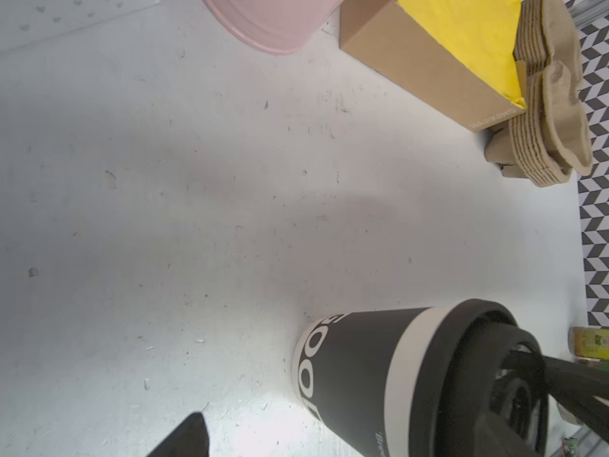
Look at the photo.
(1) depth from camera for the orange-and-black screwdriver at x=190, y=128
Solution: I don't see an orange-and-black screwdriver.
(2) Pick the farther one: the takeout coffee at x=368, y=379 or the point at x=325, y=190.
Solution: Probably the point at x=325, y=190.
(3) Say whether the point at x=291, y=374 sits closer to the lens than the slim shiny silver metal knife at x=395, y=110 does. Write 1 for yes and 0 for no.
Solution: This photo doesn't show any slim shiny silver metal knife.
